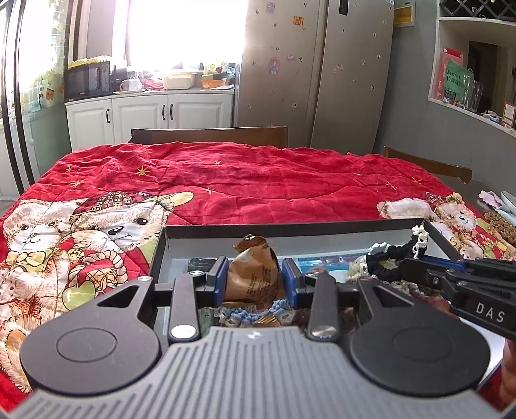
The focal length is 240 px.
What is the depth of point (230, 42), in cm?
165.8
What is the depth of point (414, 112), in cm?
109.4
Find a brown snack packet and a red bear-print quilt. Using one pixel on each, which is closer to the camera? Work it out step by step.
Brown snack packet: at (255, 279), depth ≈ 13.2 cm
Red bear-print quilt: at (81, 233), depth ≈ 23.7 cm
Depths: 13.2 < 23.7
Closer to the camera: brown snack packet
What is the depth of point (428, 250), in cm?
24.5
